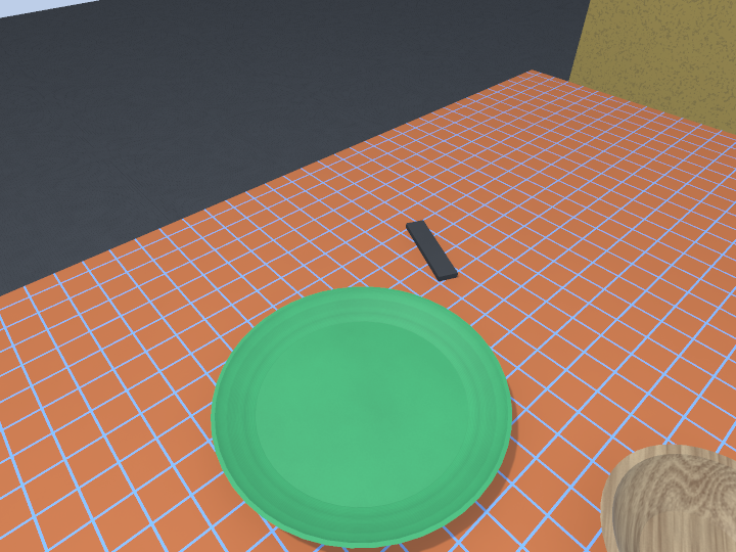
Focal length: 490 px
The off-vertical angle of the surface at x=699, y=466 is 33 degrees.
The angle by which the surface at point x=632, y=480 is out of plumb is 36 degrees.
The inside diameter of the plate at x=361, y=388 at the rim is 15.6 cm.
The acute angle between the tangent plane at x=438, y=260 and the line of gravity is 90 degrees.
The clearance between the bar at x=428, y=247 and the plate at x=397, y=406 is 3.5 cm.
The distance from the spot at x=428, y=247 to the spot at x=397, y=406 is 14.0 cm.
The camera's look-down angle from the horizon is 43 degrees.
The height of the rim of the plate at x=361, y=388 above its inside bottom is 1.1 cm.
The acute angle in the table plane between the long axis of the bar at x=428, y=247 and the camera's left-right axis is 73 degrees.
